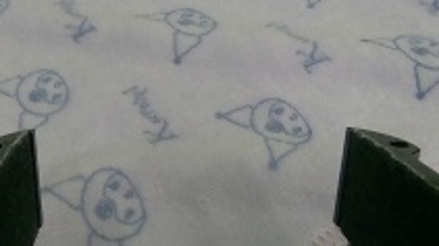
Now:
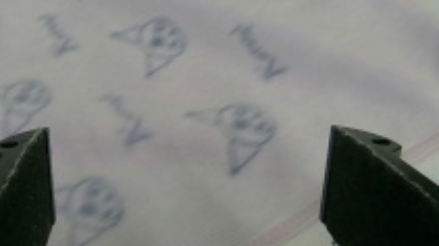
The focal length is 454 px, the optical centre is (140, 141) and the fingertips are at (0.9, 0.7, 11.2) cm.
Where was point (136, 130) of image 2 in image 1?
[314, 53]
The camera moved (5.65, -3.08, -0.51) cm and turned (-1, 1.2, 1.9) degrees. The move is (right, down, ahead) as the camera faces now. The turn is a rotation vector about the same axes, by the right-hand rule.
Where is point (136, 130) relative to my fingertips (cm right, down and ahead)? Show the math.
In image 1: (314, 53)
Lens distortion: small
Without the rotation = (314, 53) rotated by (1, -1.2, -1.9) degrees = (301, 40)
Disparity in x = 301 − 136 = 165 px
Pixels from centre = 301 − 140 = 161 px
Depth = (focal length × move right − pixels from centre × move ahead) / disparity = (454 × 5.65 − 161 × (-0.51)) / 165 = (2565.1 − (-82.11)) / 165 = 2647.21 / 165 = 16.0 cm
Right of the camera = (x − centre x) × depth / focal length = (136 − 140) × 16.0 / 454 = -0.1 cm
Down from the camera = (y − centre y) × depth / focal length = (130 − 141) × 16.0 / 454 = -0.4 cm
From the fingertips = (right, down, depth) − fingertips = (-0.1, -0.4, 16.0) − (0.9, 0.7, 11.2) = (-1.0, -1.1, 4.8) cm
Between the fingers? no
